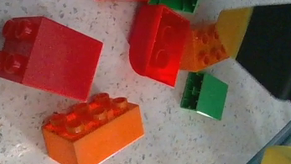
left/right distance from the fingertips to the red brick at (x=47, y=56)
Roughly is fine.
Left 1 inch.
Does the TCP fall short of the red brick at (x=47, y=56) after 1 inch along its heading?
Yes.
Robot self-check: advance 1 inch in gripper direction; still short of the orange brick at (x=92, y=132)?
Yes.
